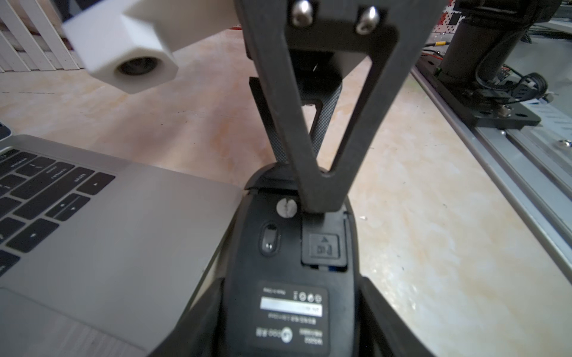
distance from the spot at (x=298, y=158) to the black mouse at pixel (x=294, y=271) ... 4.2 cm.
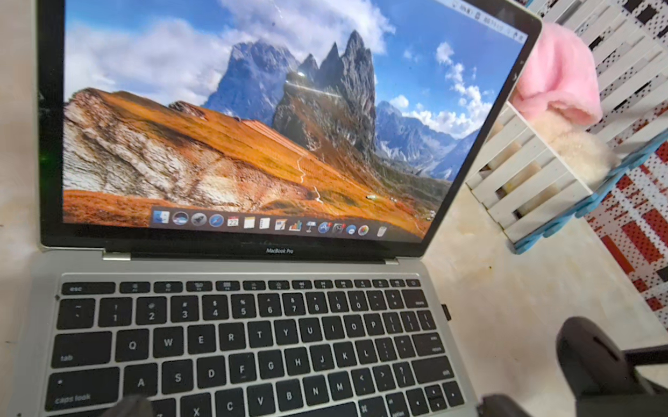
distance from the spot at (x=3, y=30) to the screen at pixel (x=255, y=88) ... 23.7 cm.
